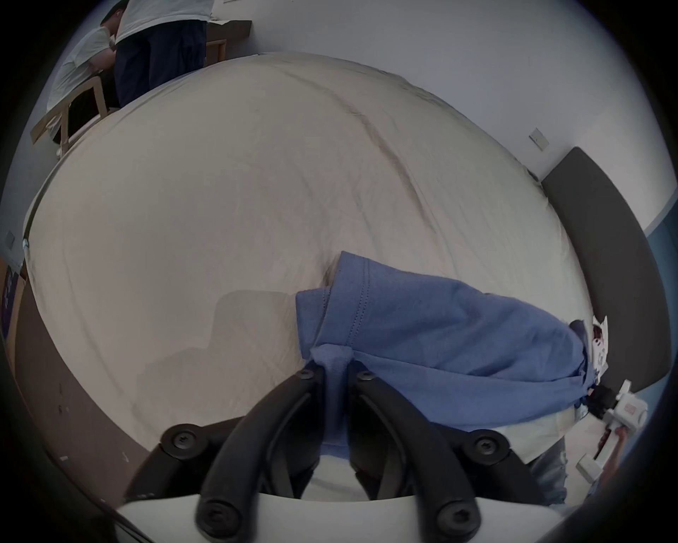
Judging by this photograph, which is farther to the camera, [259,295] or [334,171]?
[334,171]

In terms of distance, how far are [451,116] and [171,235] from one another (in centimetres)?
99.0

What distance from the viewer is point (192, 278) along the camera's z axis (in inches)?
4.32

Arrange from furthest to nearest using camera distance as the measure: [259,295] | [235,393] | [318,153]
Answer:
1. [318,153]
2. [259,295]
3. [235,393]

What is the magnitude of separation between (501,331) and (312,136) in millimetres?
288

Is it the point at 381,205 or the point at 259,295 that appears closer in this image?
the point at 259,295

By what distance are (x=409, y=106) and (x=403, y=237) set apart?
1.742ft

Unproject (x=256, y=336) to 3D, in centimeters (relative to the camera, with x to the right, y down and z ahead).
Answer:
(-4.9, 3.7, 10.8)

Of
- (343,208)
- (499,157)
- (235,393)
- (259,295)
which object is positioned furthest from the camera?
(499,157)

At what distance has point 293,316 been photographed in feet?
0.391

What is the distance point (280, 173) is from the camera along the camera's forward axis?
0.540 feet

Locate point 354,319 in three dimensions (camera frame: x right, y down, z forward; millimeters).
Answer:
(9, 28, 118)

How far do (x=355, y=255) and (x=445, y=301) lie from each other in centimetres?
7.6

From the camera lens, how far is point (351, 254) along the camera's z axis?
0.451ft

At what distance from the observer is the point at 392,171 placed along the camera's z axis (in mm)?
209

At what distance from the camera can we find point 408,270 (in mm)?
154

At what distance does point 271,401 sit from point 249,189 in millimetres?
154

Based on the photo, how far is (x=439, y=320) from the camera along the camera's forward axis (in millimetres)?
134

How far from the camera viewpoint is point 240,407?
0.289 feet

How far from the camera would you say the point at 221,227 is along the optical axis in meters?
0.129

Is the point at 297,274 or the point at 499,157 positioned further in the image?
the point at 499,157

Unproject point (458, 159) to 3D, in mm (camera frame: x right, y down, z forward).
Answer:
(236, -224, 314)

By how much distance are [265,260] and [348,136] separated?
20.0 centimetres
